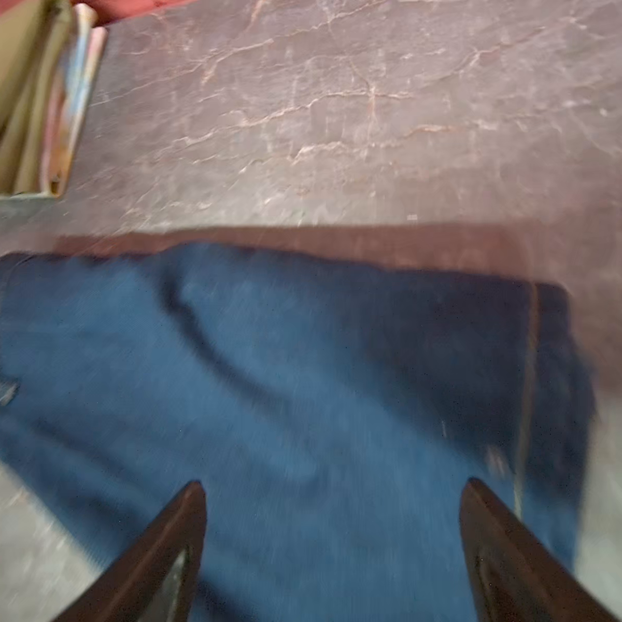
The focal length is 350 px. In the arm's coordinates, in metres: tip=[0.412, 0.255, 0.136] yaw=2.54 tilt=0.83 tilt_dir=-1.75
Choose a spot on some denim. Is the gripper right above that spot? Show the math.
Denim: at (267, 377)
Where the gripper would land: (397, 457)
Offset right in the image ≈ -0.069 m
Offset up in the image ≈ 0.039 m
Image right, in the arm's axes = (cos(yaw), sin(yaw)) = (cos(2.54), sin(2.54)) = (-0.824, 0.566)
Image up, in the arm's axes = (-sin(yaw), cos(yaw)) = (-0.566, -0.824)
Move = offset right × image right + offset up × image up = -0.069 × (-0.824, 0.566) + 0.039 × (-0.566, -0.824) = (0.035, -0.071) m
Target = tip + move = (0.412, 0.255) + (0.035, -0.071) = (0.447, 0.184) m
Distance to move = √(0.035² + (-0.071)²) = 0.079 m
Lined up (within 0.02 m)? 0.079 ≥ 0.02, so no
